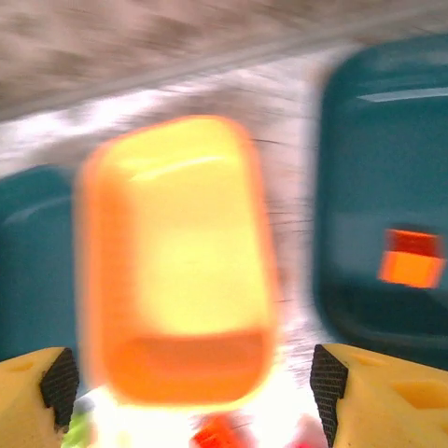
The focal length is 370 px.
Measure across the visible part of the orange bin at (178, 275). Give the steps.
True size ≈ 24.2 cm
Opposite edges: (172, 121), (182, 405)
Apparent size = √((182 − 172)² + (405 − 121)²) = 284 px
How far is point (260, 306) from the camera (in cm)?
33.1
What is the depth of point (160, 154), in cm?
37.4
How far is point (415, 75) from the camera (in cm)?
29.6
